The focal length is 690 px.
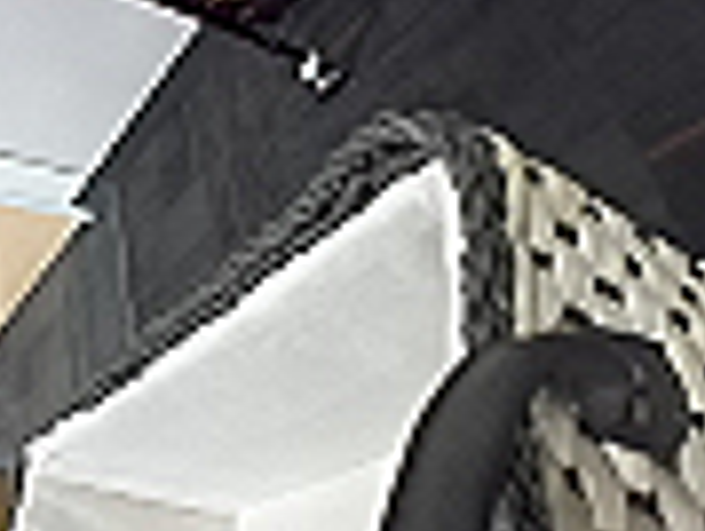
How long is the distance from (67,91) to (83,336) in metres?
0.894

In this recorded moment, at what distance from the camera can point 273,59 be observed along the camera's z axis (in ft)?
5.680

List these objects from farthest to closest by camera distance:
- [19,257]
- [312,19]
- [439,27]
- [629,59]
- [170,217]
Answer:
[19,257] → [170,217] → [312,19] → [439,27] → [629,59]

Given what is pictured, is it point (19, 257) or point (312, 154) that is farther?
point (19, 257)

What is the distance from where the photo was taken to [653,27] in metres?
1.052

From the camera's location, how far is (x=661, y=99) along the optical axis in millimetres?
1027

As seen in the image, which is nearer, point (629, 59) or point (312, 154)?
point (629, 59)

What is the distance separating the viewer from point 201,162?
6.291 feet

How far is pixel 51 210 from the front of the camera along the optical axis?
2.284 m

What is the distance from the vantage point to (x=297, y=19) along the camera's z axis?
168.3 cm

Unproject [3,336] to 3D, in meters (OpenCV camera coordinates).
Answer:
(-1.605, 0.325, 2.997)

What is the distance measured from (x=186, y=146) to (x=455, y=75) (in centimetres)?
96.7

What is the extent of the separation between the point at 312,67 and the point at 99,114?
0.851m

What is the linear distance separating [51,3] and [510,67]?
1138 mm

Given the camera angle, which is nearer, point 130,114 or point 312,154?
point 312,154

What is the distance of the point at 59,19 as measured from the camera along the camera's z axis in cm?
170.4

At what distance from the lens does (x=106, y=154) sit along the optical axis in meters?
2.156

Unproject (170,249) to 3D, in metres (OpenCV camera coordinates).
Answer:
(-0.534, -0.047, 1.981)

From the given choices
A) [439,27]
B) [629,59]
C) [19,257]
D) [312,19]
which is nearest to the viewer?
[629,59]

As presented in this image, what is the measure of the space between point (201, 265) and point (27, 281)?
4.495 feet

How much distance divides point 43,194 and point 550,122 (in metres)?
1.686

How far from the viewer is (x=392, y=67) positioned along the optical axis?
1.426 metres

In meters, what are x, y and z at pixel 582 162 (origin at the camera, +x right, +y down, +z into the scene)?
(0.336, -0.151, 1.097)
